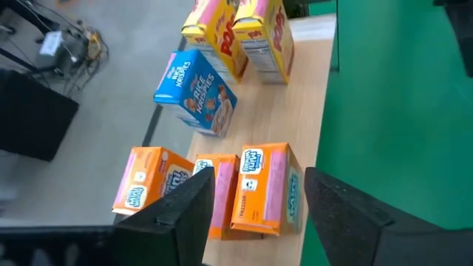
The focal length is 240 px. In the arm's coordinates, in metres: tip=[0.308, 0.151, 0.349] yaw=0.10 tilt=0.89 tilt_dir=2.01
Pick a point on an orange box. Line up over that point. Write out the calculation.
Orange box: at (268, 198)
Where the gripper would land: (326, 234)
Gap right in the picture ≈ -0.019 m
Gap up in the picture ≈ 0.008 m
Picture right, in the arm's axes = (cos(yaw), sin(yaw)) = (cos(0.10), sin(0.10)) = (0.995, 0.100)
Picture up, in the arm's axes = (-sin(yaw), cos(yaw)) = (-0.100, 0.995)
Move = gap right * picture right + gap up * picture up = -0.019 * (0.995, 0.100) + 0.008 * (-0.100, 0.995) = (-0.020, 0.006) m
Target = tip + move = (0.308, 0.151) + (-0.020, 0.006) = (0.288, 0.157) m
Length of the move = sqrt((-0.020)^2 + 0.006^2) = 0.021 m
Already lined up (within 0.02 m)? 0.021 >= 0.02, so no
